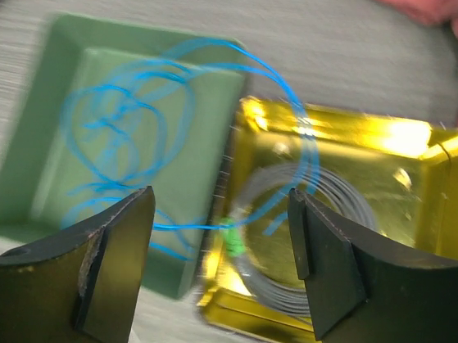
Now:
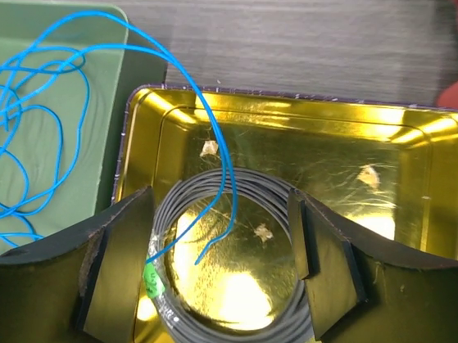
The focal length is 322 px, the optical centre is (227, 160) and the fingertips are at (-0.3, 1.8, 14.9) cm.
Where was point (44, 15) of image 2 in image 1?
[162, 38]
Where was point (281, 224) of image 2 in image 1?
[338, 209]
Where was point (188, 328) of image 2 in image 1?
[259, 280]
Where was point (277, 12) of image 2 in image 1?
[338, 54]
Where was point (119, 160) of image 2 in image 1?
[232, 147]
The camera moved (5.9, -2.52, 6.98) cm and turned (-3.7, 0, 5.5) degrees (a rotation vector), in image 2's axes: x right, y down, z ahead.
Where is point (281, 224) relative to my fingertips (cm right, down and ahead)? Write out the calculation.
In image 1: (338, 209)
Lens distortion: small
Without the rotation = (338, 209) rotated by (3.7, 0, -5.5) degrees = (340, 177)
Shift in x = 340 - 281 = 59 px
Pixels from centre = 340 - 227 = 113 px
Depth = (focal length · move right - pixels from centre · move ahead) / shift = (322 · 5.9 - 113 · 6.98) / 59 = (1899.8 - 788.74) / 59 = 1111.06 / 59 = 18.8 cm
Right of the camera = (x - centre x) · depth / focal length = (281 - 227) · 18.8 / 322 = 3.2 cm
Down from the camera = (y - centre y) · depth / focal length = (224 - 160) · 18.8 / 322 = 3.7 cm
Offset = (right, down, depth) - fingertips = (3.2, 3.7, 18.8) - (-0.3, 1.8, 14.9) = (3.5, 1.9, 3.9) cm
Between the fingers? no
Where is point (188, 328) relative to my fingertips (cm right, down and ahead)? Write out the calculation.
In image 1: (259, 280)
Lens distortion: small
Without the rotation = (259, 280) rotated by (3.7, 0, -5.5) degrees = (268, 253)
Shift in x = 268 - 188 = 80 px
Pixels from centre = 268 - 227 = 41 px
Depth = (focal length · move right - pixels from centre · move ahead) / shift = (322 · 5.9 - 41 · 6.98) / 80 = (1899.8 - 286.18) / 80 = 1613.62 / 80 = 20.2 cm
Right of the camera = (x - centre x) · depth / focal length = (188 - 227) · 20.2 / 322 = -2.4 cm
Down from the camera = (y - centre y) · depth / focal length = (328 - 160) · 20.2 / 322 = 10.5 cm
Offset = (right, down, depth) - fingertips = (-2.4, 10.5, 20.2) - (-0.3, 1.8, 14.9) = (-2.1, 8.7, 5.3) cm
Between the fingers? no
